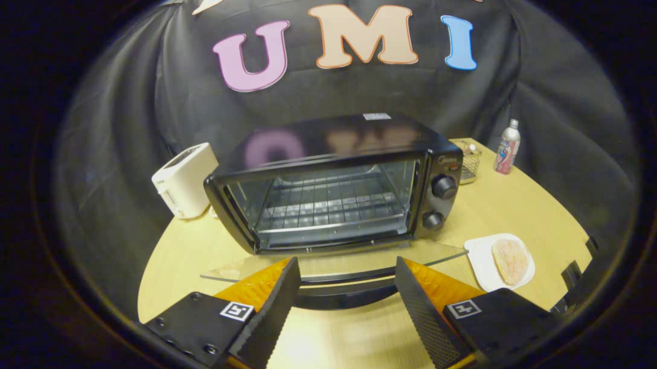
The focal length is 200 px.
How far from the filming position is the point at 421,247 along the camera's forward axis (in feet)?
0.997

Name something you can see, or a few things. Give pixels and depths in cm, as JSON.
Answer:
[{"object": "toaster oven", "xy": [336, 183], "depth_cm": 41.1}]

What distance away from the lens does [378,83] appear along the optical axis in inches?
22.78

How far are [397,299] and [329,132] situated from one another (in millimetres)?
302

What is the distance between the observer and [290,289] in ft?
0.378

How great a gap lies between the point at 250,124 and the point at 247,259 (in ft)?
1.803

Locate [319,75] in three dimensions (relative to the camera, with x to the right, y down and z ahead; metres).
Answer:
(-0.040, -0.412, 0.559)

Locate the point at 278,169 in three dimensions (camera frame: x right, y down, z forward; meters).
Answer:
(-0.053, -0.018, 0.204)

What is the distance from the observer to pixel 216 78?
53.2cm

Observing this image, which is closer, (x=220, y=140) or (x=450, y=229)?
(x=450, y=229)

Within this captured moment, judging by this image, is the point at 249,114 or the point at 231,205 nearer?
the point at 231,205

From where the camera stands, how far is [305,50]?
1.630 feet

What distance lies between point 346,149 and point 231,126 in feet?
2.053

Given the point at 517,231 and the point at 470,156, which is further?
the point at 470,156

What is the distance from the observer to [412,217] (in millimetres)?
274

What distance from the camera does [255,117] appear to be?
0.649 m

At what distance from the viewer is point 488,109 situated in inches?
23.77
